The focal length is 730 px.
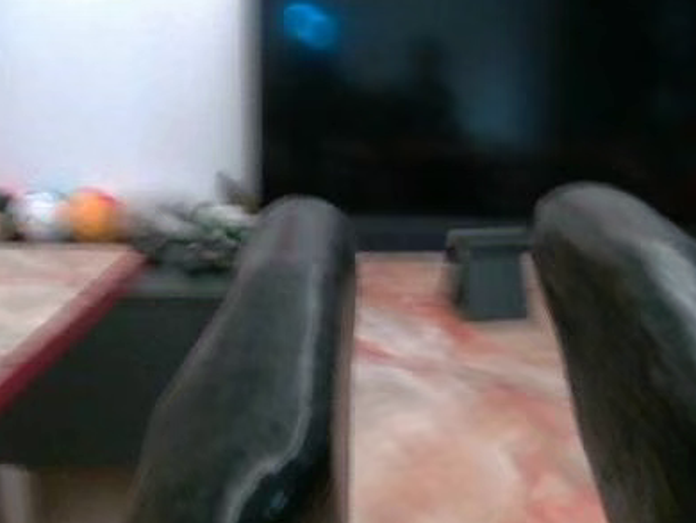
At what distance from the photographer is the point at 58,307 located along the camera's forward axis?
789 millimetres

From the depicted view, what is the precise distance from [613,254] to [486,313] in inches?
25.27

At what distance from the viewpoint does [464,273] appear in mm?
704

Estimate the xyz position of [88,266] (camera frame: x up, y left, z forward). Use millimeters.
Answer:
(-7, 344, 956)

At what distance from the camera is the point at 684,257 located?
0.076 m

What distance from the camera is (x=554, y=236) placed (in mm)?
94

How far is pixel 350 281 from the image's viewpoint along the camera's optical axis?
0.280ft

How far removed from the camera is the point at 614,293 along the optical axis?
7.5 cm

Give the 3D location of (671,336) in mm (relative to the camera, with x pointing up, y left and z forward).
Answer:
(-7, -30, 67)

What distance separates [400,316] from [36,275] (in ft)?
1.569

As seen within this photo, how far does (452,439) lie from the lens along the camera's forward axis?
0.487 metres

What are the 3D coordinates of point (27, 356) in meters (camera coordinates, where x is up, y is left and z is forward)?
(-0.083, 0.280, 0.633)

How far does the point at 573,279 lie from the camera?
8.5 cm

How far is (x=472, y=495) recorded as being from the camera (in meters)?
0.421
